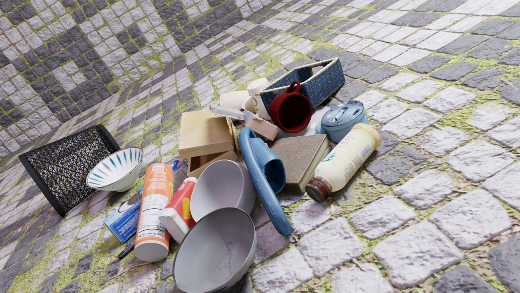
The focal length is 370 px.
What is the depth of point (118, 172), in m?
1.04
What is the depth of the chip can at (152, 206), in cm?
76.6
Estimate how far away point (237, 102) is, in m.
1.06
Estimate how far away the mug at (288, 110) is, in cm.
84.0
